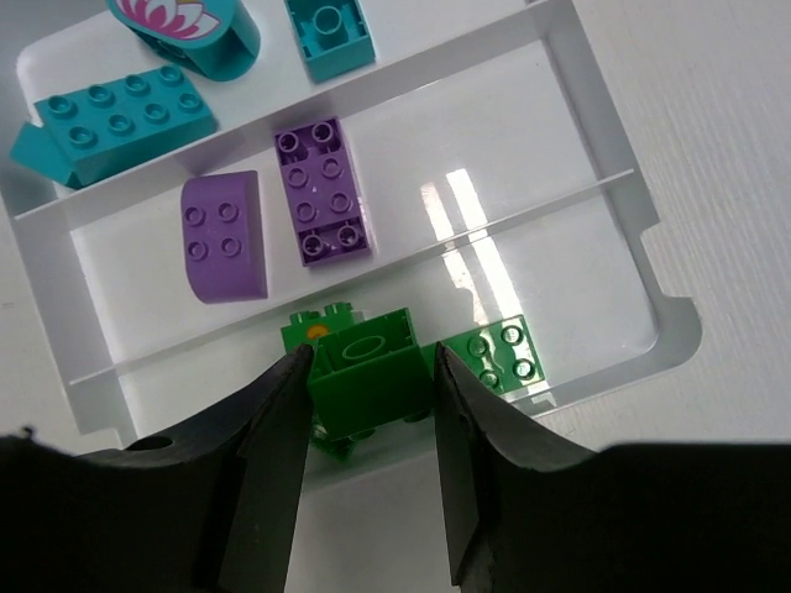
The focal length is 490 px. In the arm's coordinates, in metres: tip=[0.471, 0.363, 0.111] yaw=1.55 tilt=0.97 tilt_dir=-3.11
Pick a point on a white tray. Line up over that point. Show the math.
White tray: pixel (507, 200)
Going straight down, the gripper lands at: (375, 357)
Offset right in the picture ≈ 0.054 m
Offset up in the picture ≈ 0.072 m
Picture right, in the arm's axes = (cos(yaw), sin(yaw)) = (cos(1.55), sin(1.55)) = (0.021, 1.000)
Picture up, in the arm's axes = (-sin(yaw), cos(yaw)) = (-1.000, 0.021)
Move = offset right × picture right + offset up × picture up = 0.054 × (0.021, 1.000) + 0.072 × (-1.000, 0.021) = (-0.071, 0.056) m
Goal = tip + move = (0.471, 0.363) + (-0.071, 0.056) = (0.400, 0.419) m
Distance to move = √((-0.071)² + 0.056²) = 0.090 m
Lined up to begin with (within 0.02 m)? 0.090 ≥ 0.02, so no
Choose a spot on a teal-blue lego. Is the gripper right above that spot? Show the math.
Teal-blue lego: pixel (114, 126)
Going straight down, the gripper lands at: (375, 357)
Offset right in the picture ≈ -0.119 m
Offset up in the picture ≈ 0.096 m
Picture right, in the arm's axes = (cos(yaw), sin(yaw)) = (cos(1.55), sin(1.55)) = (0.021, 1.000)
Picture up, in the arm's axes = (-sin(yaw), cos(yaw)) = (-1.000, 0.021)
Move = offset right × picture right + offset up × picture up = -0.119 × (0.021, 1.000) + 0.096 × (-1.000, 0.021) = (-0.098, -0.117) m
Goal = tip + move = (0.471, 0.363) + (-0.098, -0.117) = (0.373, 0.246) m
Distance to move = √((-0.098)² + (-0.117)²) = 0.153 m
Lined up (within 0.02 m)? 0.153 ≥ 0.02, so no
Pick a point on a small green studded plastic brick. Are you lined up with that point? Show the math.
Small green studded plastic brick: pixel (498, 351)
Going straight down, the gripper lands at: (375, 357)
Offset right in the picture ≈ 0.048 m
Offset up in the picture ≈ 0.001 m
Picture right, in the arm's axes = (cos(yaw), sin(yaw)) = (cos(1.55), sin(1.55)) = (0.021, 1.000)
Picture up, in the arm's axes = (-sin(yaw), cos(yaw)) = (-1.000, 0.021)
Move = offset right × picture right + offset up × picture up = 0.048 × (0.021, 1.000) + 0.001 × (-1.000, 0.021) = (0.000, 0.048) m
Goal = tip + move = (0.471, 0.363) + (0.000, 0.048) = (0.471, 0.411) m
Distance to move = √(0.000² + 0.048²) = 0.048 m
Lined up (within 0.02 m)? 0.048 ≥ 0.02, so no
